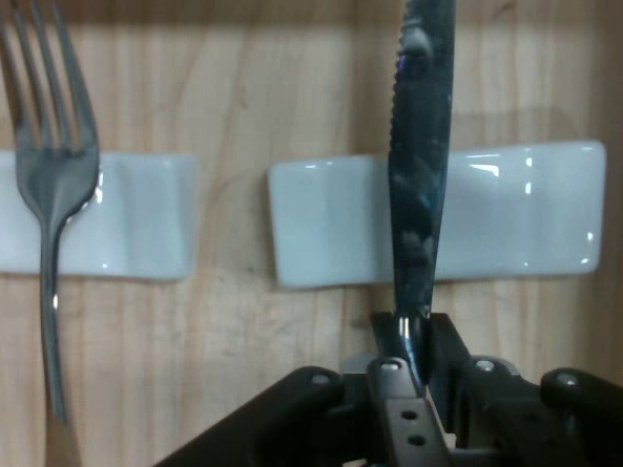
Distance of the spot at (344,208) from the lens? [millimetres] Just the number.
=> 216
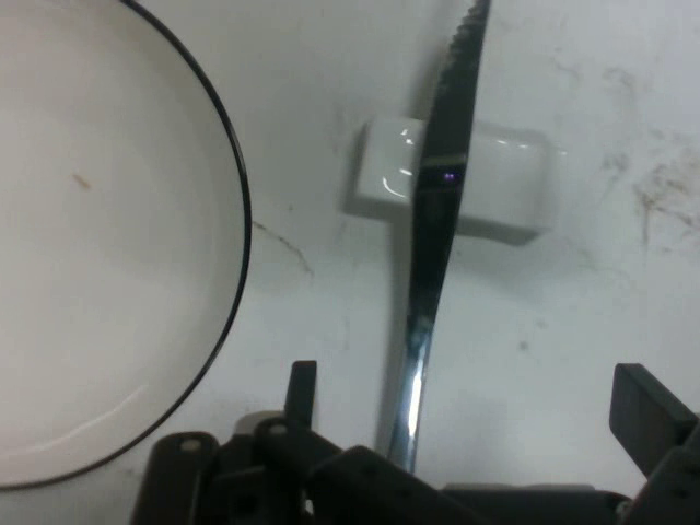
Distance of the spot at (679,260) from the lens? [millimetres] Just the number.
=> 252
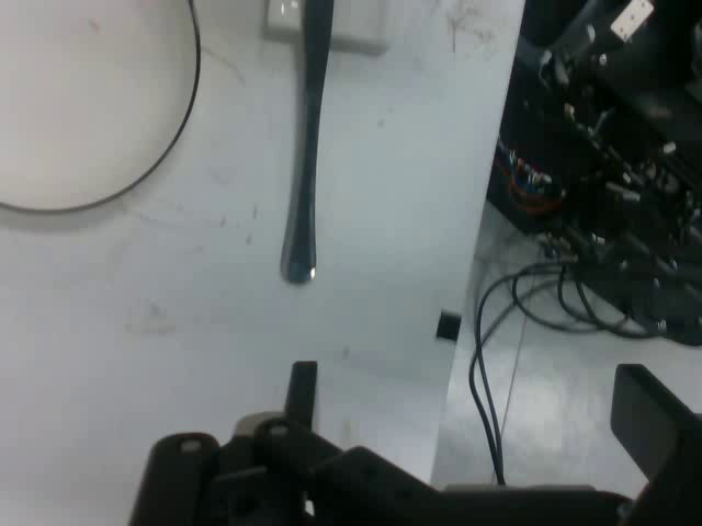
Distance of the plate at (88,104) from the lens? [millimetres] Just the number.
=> 394
